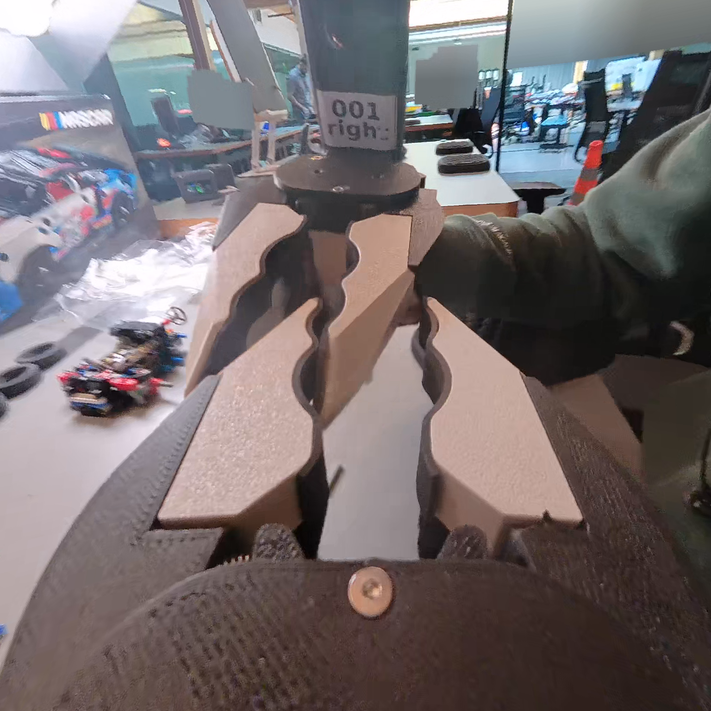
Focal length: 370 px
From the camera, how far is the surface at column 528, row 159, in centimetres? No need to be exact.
I'd say 434 centimetres.
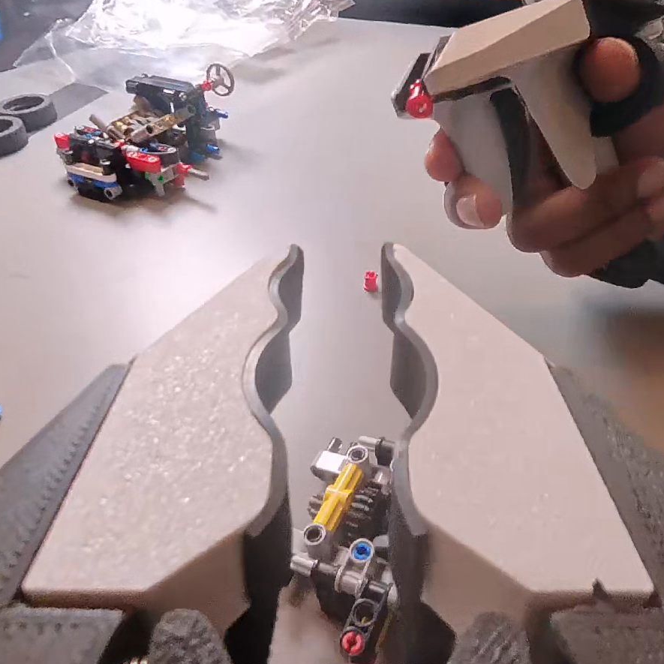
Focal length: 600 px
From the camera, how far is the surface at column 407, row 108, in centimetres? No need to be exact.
I'd say 16 centimetres.
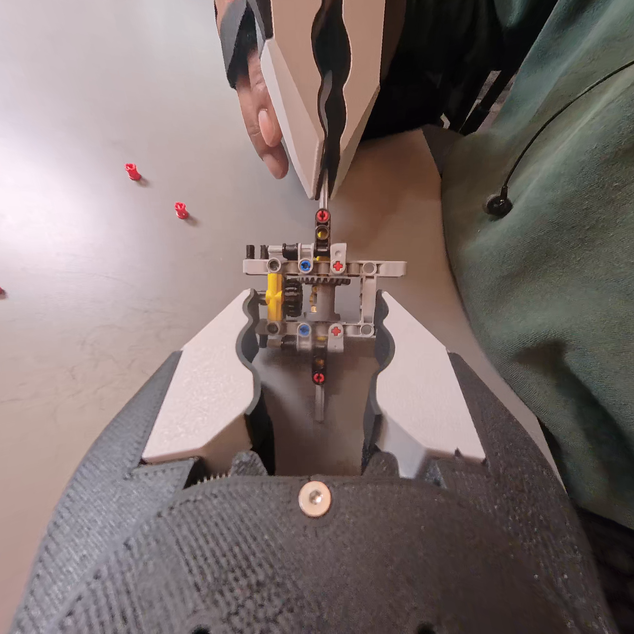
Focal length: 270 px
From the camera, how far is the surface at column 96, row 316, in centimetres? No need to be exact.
I'd say 15 centimetres.
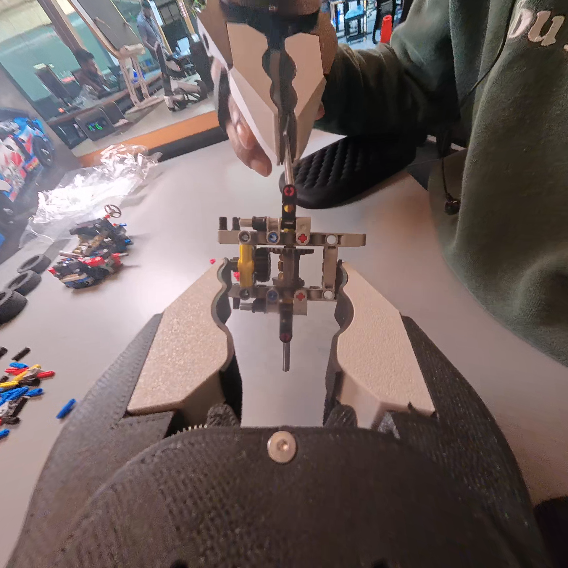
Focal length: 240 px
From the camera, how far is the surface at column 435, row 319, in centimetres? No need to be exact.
I'd say 18 centimetres.
